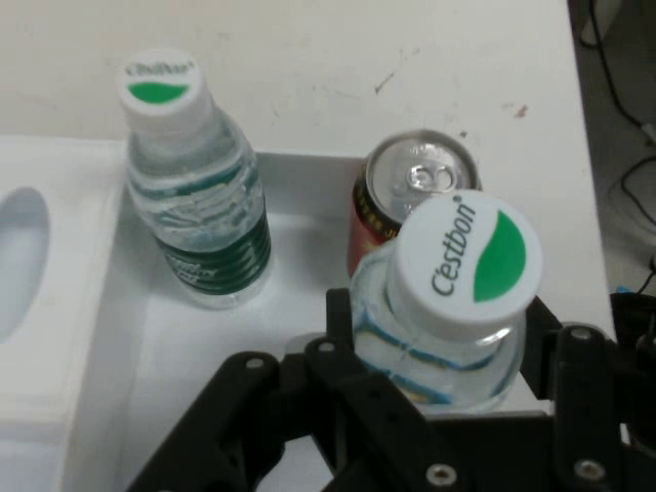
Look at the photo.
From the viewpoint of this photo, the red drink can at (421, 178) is 294 mm away.
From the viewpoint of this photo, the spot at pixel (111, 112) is 447 mm away.
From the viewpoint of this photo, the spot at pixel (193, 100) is 225 mm away.
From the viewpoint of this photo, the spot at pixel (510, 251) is 149 mm away.
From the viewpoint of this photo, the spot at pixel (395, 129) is 448 mm away.
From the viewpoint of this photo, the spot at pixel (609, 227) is 1055 mm away.
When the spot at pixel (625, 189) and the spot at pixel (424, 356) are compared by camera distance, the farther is the spot at pixel (625, 189).
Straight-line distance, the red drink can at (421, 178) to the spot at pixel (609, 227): 873 mm.
